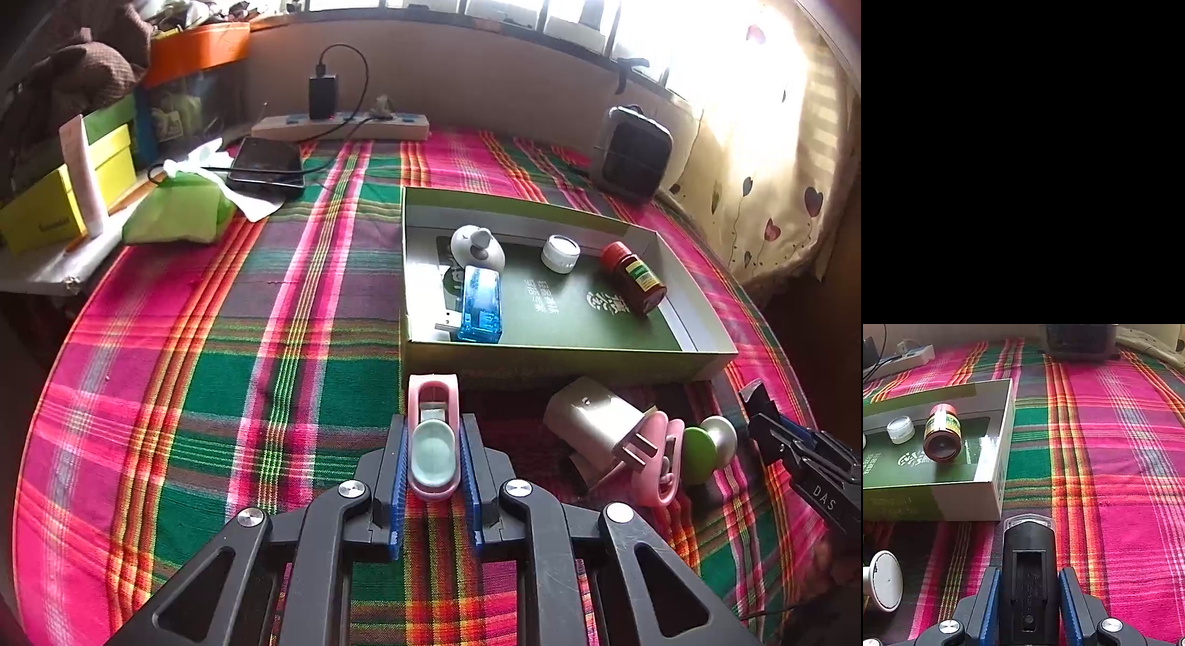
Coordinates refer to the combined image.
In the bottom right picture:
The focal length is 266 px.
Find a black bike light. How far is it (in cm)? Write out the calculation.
Location: (1029, 591)
Opposite edges: (1001, 585), (1057, 585)
Span in pixels = 1057 - 1001 = 56 px
Real span ≈ 2.4 cm
Depth = focal length * real span / span in pixels = 266 * 2.4 / 56 = 11.4 cm
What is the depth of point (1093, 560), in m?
0.146
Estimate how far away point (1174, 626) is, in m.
0.114
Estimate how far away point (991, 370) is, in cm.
36.0
